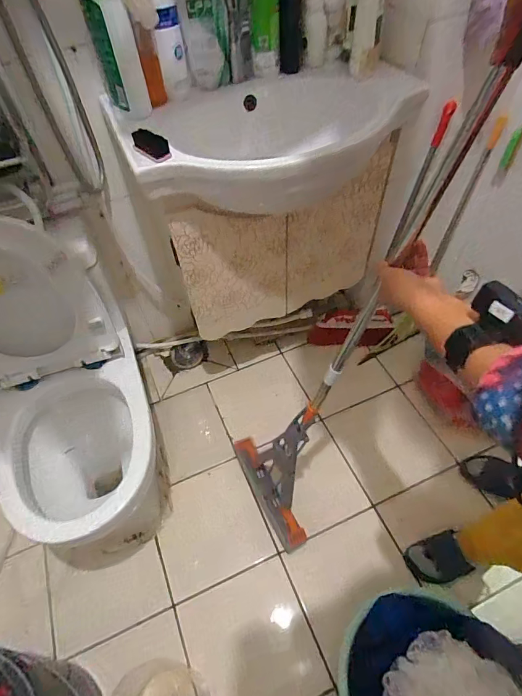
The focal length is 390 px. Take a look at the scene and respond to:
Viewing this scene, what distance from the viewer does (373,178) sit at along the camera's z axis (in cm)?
95.3

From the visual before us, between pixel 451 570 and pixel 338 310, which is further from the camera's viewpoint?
pixel 338 310

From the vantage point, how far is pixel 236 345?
1.540 meters

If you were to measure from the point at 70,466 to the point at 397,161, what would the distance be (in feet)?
3.765

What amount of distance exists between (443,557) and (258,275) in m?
0.910

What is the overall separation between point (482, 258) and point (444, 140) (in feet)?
1.395

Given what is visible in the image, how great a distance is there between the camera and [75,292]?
2.960 feet

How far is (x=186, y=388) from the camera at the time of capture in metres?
1.510

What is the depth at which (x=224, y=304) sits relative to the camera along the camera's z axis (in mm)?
1048

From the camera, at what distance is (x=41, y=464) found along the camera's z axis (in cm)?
98.6

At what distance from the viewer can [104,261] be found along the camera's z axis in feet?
3.822

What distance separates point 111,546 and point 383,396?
0.988m

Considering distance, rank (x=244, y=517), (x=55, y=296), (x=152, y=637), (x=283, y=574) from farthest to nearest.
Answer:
(x=244, y=517)
(x=283, y=574)
(x=152, y=637)
(x=55, y=296)

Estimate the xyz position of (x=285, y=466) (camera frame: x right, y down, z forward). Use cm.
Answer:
(6.6, 32.0, 106.6)

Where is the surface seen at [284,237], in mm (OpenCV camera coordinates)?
(57, -275, 974)

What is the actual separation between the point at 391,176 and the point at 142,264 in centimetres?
76.9

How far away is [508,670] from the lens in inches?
29.82

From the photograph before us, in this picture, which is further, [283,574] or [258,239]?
[283,574]

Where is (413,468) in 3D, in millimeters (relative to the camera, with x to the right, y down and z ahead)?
(479, 380, 1257)

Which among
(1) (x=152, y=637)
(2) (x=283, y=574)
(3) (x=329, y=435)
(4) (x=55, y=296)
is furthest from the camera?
(3) (x=329, y=435)

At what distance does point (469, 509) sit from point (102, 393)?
109.2cm

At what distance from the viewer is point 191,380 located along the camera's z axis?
152.7 centimetres

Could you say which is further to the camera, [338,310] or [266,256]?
[338,310]
